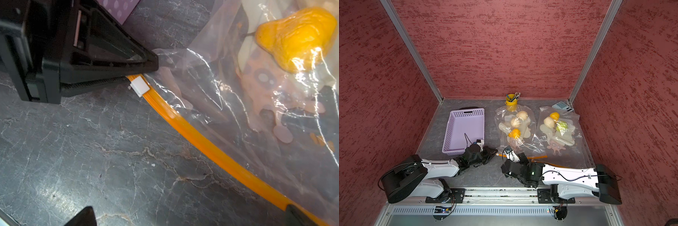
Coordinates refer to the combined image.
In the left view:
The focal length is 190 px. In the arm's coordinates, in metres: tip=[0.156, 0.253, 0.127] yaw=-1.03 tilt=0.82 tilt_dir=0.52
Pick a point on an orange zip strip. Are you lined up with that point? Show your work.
Orange zip strip: pixel (212, 154)
Where the gripper would land if lowered vertically: (186, 201)
Error right in the image ≈ 0.031 m
Error up in the image ≈ 0.047 m
Image right, in the arm's axes = (cos(yaw), sin(yaw)) = (cos(-1.03), sin(-1.03)) = (0.515, -0.857)
Image up, in the arm's axes = (-sin(yaw), cos(yaw)) = (0.857, 0.515)
Move = error right × image right + error up × image up = 0.031 × (0.515, -0.857) + 0.047 × (0.857, 0.515) = (0.056, -0.002) m
Goal = tip + move = (0.156, 0.253) + (0.056, -0.002) = (0.212, 0.251) m
Length of the move = √(0.056² + (-0.002)²) = 0.056 m
Lined up (within 0.02 m)? 0.056 ≥ 0.02, so no
